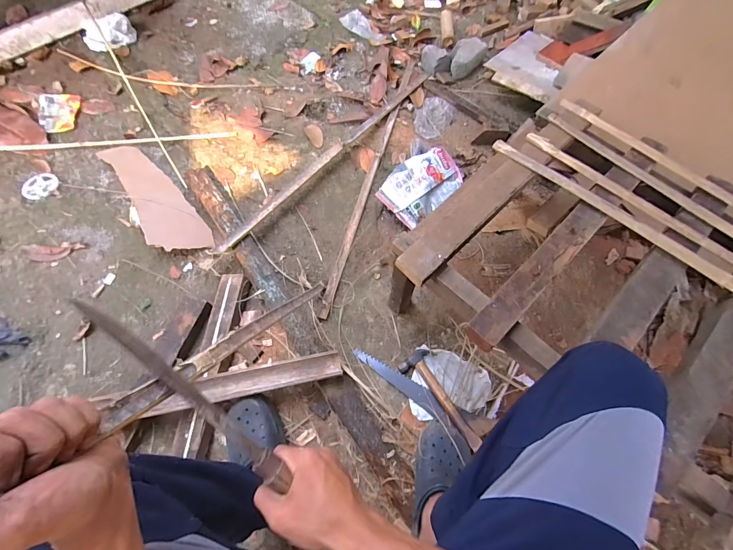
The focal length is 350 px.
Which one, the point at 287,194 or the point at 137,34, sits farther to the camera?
the point at 137,34

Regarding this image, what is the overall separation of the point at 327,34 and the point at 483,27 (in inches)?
24.33

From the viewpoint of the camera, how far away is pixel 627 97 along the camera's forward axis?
1141mm

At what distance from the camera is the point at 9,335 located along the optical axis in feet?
2.862

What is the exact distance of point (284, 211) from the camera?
1051 mm

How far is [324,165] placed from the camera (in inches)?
43.24

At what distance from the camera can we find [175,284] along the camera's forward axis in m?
0.955

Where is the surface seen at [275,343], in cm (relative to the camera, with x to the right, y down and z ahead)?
(-22.8, 17.2, 88.8)

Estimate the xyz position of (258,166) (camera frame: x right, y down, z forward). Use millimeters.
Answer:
(-340, -342, 1115)

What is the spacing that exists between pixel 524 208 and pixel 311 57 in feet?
3.149

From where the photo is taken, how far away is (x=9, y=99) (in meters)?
1.205

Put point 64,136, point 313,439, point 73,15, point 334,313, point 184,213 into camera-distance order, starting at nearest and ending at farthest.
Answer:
point 313,439, point 334,313, point 184,213, point 64,136, point 73,15

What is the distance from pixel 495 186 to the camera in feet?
2.355

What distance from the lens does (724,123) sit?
1.247 meters

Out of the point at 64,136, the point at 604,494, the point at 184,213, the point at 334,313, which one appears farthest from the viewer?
the point at 64,136

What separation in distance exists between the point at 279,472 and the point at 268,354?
544mm

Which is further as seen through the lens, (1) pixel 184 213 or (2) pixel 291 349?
(1) pixel 184 213

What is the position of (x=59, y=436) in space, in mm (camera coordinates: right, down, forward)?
(-203, 107, 234)

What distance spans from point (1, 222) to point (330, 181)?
37.54 inches

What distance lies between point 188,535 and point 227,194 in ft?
2.894

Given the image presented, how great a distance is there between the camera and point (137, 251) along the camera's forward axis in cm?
98.6

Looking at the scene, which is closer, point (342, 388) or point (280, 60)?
point (342, 388)

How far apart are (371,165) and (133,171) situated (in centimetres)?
70.3
